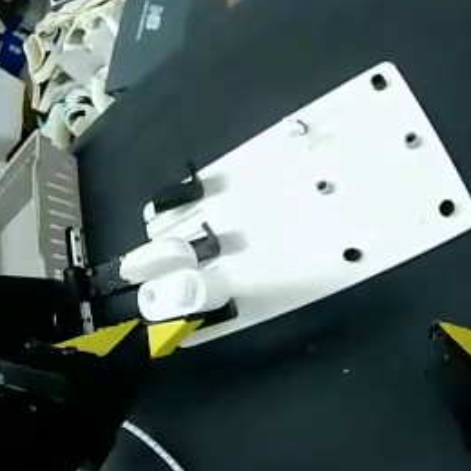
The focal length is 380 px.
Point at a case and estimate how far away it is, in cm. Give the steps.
Position in the image: (169, 278)
Edge pixels: (177, 270), (189, 316)
Size in the image = √((189 − 177)² + (316 − 270)²) = 48 px
True size ≈ 2.5 cm
Depth = focal length × true size / size in the image = 380 × 2.5 / 48 = 19.8 cm
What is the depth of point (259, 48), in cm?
39.2
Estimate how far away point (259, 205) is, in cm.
33.8
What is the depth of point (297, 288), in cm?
30.6
